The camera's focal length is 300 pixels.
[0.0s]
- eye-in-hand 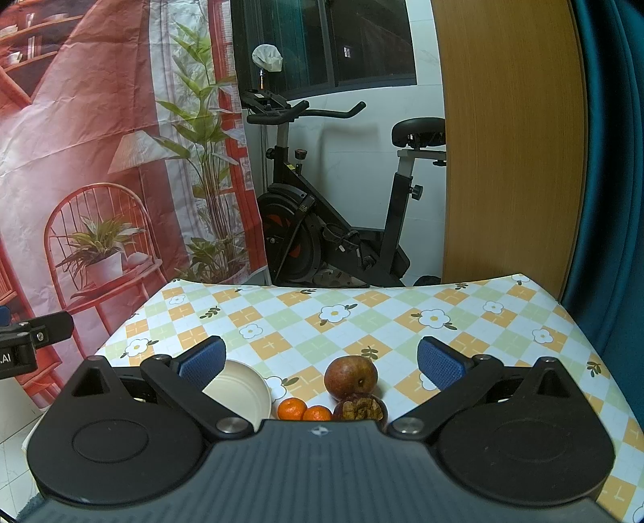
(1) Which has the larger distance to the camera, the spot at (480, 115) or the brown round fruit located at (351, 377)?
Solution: the spot at (480, 115)
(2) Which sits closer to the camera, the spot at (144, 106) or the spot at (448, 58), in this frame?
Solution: the spot at (448, 58)
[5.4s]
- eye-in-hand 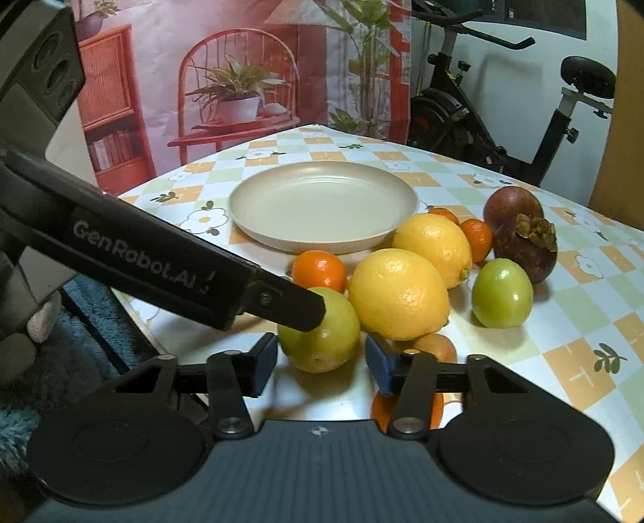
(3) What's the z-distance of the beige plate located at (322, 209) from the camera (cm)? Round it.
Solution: approx. 32 centimeters
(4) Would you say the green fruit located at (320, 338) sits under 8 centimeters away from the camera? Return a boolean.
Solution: false
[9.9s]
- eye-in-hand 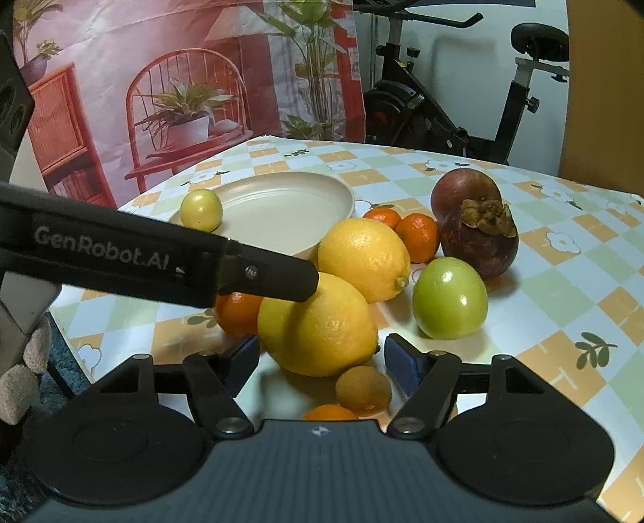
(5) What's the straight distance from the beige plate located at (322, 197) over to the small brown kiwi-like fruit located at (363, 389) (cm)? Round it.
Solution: approx. 24 centimeters
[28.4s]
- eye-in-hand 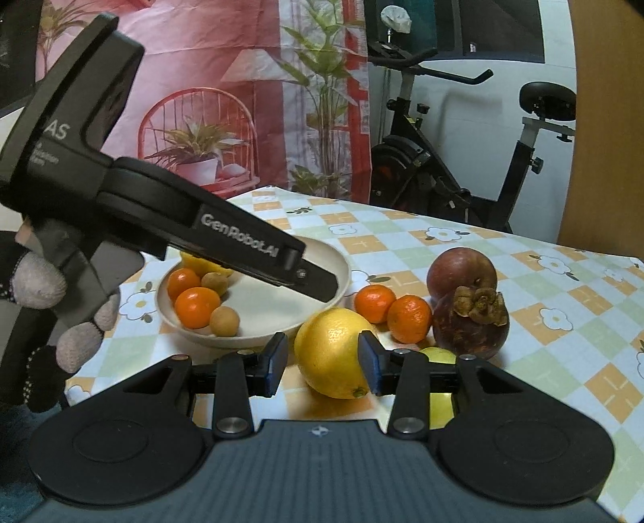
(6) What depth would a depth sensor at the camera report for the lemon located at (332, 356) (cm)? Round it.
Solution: approx. 15 centimeters
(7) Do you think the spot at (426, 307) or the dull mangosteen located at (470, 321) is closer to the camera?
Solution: the dull mangosteen located at (470, 321)
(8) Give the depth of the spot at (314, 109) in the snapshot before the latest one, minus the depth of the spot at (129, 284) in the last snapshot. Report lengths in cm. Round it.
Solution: 72 centimeters
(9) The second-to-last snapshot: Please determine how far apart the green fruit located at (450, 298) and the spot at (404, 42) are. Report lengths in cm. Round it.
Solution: approx. 160 centimeters
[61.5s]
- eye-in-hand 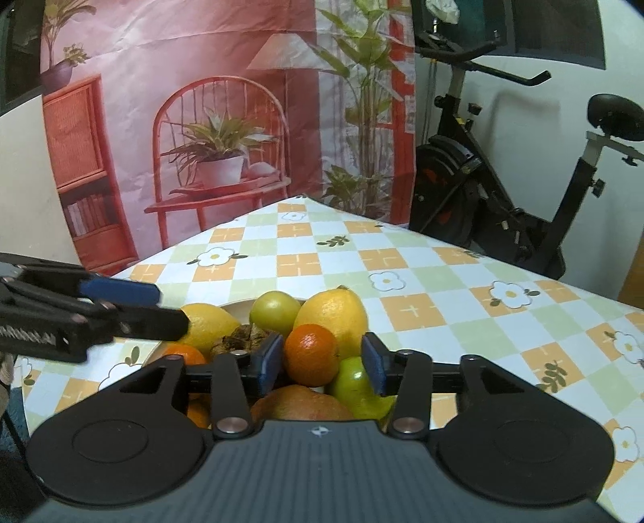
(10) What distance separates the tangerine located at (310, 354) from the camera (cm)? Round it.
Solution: approx. 16 centimeters
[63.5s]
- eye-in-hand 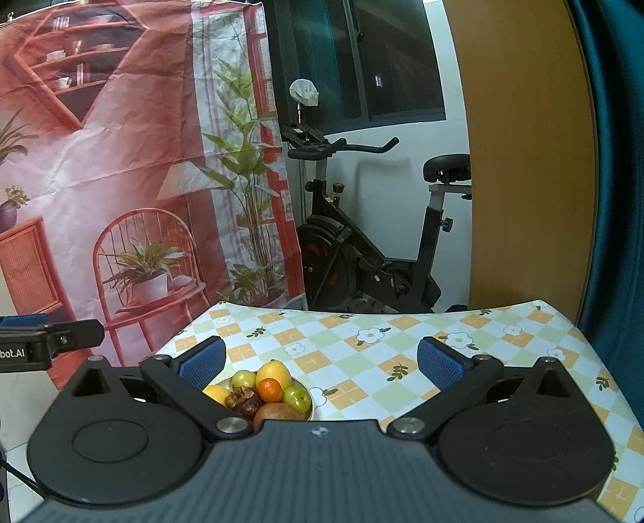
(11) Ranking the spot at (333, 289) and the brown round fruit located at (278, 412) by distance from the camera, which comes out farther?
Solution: the spot at (333, 289)
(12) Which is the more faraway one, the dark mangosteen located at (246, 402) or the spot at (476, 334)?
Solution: the spot at (476, 334)
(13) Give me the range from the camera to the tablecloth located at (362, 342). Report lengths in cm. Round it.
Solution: approx. 58 centimeters
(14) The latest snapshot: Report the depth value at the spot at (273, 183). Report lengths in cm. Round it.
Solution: approx. 130 centimeters
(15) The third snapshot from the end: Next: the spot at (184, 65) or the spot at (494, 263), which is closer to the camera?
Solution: the spot at (494, 263)
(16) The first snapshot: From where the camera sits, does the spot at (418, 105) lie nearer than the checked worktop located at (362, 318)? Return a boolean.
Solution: false
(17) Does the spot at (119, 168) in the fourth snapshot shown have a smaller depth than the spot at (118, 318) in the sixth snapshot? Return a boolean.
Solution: true
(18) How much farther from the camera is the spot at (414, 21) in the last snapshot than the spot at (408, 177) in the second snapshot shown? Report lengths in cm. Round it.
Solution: 70 centimeters
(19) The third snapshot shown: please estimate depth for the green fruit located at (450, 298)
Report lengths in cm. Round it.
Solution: approx. 15 centimeters
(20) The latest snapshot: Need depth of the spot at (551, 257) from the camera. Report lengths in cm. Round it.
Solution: approx. 54 centimeters
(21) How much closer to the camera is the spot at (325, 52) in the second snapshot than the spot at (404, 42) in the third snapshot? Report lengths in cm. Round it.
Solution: 31 centimeters
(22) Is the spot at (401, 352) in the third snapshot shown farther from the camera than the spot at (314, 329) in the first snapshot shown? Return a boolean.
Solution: false
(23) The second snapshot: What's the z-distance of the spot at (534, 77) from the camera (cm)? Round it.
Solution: approx. 84 centimeters
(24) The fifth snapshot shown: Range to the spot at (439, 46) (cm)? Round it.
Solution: approx. 87 centimeters
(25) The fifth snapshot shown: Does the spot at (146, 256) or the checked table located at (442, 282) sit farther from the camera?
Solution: the spot at (146, 256)
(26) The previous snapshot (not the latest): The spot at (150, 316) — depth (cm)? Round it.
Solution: approx. 13 centimeters
